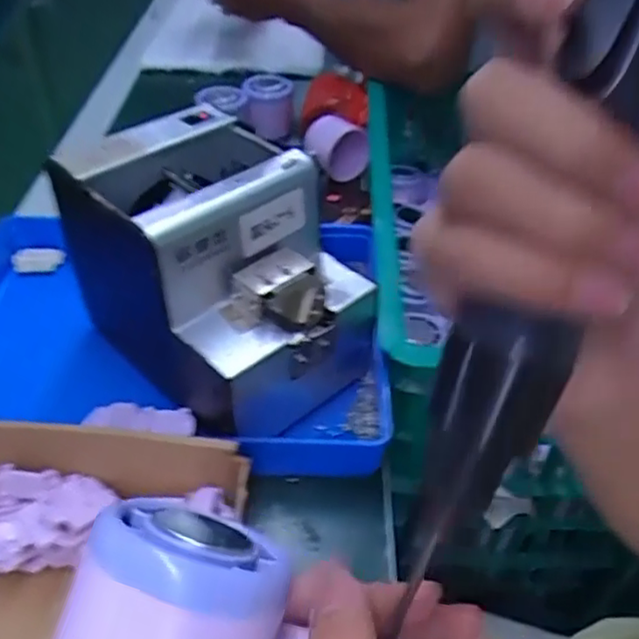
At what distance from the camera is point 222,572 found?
0.159 m

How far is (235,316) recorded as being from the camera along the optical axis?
392mm

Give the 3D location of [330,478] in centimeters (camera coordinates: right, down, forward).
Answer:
(0.7, 10.1, 41.3)

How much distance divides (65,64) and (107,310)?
105.9cm

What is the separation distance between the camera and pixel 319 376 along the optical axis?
428mm

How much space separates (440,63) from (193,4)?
0.520m

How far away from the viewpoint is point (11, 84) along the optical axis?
1366 mm

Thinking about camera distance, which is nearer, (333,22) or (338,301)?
(338,301)

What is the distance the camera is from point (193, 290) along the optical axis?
15.17 inches

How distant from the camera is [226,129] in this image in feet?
1.439

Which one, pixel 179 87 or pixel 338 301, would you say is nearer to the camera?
pixel 338 301

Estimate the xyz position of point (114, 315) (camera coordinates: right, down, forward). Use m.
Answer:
(-0.148, -0.003, 0.466)

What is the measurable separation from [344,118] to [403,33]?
9.8 centimetres

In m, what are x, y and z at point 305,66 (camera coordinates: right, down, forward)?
(-0.019, -0.333, 0.853)

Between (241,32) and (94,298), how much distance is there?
20.50 inches

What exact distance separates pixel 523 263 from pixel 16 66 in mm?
1447

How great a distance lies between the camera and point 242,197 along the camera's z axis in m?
0.374

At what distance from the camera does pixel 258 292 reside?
387 millimetres

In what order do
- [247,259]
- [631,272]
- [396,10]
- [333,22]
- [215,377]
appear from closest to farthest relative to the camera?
[631,272], [215,377], [247,259], [396,10], [333,22]

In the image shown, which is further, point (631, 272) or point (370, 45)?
point (370, 45)

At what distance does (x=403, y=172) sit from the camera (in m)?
0.759

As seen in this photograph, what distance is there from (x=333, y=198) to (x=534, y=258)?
49.9cm

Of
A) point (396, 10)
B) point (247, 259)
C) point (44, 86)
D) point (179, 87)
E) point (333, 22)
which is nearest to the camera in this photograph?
point (247, 259)
